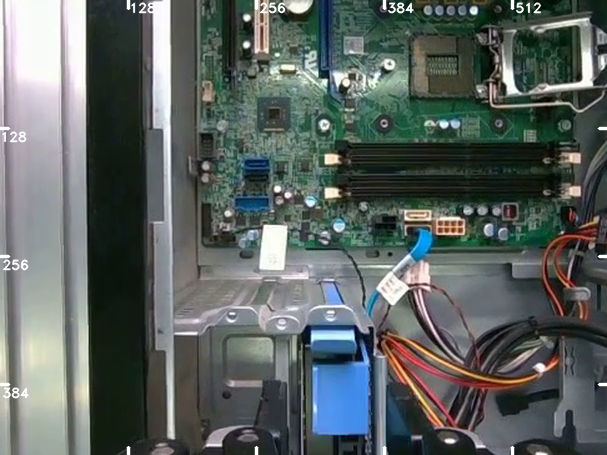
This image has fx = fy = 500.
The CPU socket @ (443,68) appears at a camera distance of 320 millimetres.
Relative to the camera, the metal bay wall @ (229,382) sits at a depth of 342 millimetres.
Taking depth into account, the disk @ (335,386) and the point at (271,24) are 237 millimetres apart.
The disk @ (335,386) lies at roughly 185 millimetres from the camera.
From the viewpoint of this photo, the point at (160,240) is 172 millimetres away.
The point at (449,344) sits 302 millimetres from the camera.
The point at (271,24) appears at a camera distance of 319 millimetres.
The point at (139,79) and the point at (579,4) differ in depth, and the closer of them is the point at (139,79).
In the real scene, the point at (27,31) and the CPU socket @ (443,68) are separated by 288 millimetres, point to point.
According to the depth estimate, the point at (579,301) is 301 millimetres from the camera.
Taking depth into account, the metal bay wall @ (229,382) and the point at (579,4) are 348 millimetres apart.
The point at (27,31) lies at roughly 339 millimetres from the camera.
